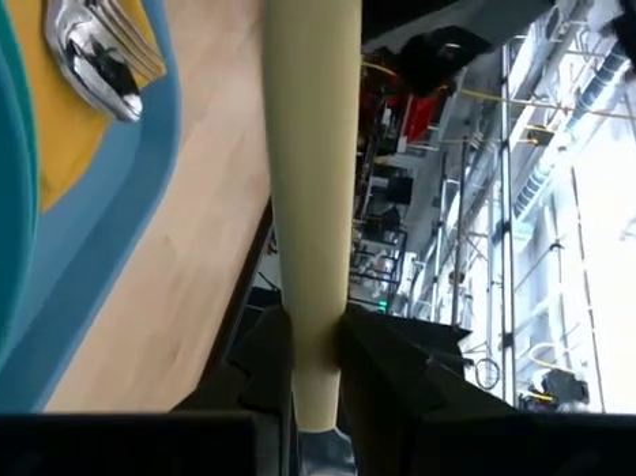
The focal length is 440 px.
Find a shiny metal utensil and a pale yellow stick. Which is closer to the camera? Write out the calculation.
Shiny metal utensil: at (85, 46), depth ≈ 20.4 cm
Pale yellow stick: at (312, 26), depth ≈ 6.9 cm
Depths: 6.9 < 20.4
Closer: pale yellow stick
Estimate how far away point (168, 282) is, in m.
0.41
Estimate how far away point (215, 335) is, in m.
0.59
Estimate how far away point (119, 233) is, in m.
0.27
